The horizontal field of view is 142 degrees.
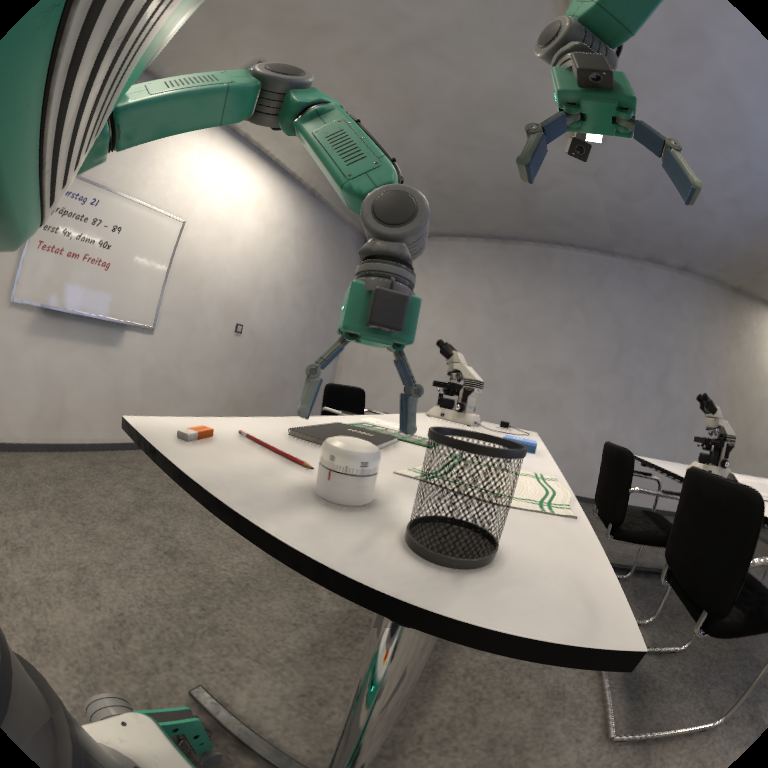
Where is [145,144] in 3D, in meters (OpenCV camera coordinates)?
(-1.775, -1.782, 1.319)

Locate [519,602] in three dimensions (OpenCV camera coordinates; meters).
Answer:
(0.091, 0.146, 0.158)

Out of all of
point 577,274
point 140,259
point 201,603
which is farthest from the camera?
point 577,274

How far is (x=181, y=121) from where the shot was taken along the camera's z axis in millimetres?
237

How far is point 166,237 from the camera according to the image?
5.851ft

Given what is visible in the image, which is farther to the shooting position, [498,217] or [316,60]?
[498,217]

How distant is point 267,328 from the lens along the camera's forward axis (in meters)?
2.997

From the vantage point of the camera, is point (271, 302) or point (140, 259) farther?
point (271, 302)

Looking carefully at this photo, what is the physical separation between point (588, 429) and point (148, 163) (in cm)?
472.4

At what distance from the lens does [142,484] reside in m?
1.423

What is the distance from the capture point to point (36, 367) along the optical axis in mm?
1077

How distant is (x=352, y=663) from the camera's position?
0.696 m

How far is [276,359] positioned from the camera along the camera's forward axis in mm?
3197

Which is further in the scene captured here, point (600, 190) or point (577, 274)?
point (577, 274)

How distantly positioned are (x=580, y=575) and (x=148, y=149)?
2.955 meters

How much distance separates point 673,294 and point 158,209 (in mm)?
5149

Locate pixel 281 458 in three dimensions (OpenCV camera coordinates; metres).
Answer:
(-0.138, 0.100, 0.395)

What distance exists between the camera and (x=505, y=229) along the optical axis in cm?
312.6

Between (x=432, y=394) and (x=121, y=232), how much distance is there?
347.6 centimetres

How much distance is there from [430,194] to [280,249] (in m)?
1.668

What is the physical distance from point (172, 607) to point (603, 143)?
3.424m

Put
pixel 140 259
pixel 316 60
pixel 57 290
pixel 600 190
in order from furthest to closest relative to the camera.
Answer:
pixel 600 190 > pixel 140 259 > pixel 316 60 > pixel 57 290

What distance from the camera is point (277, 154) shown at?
2.359 metres
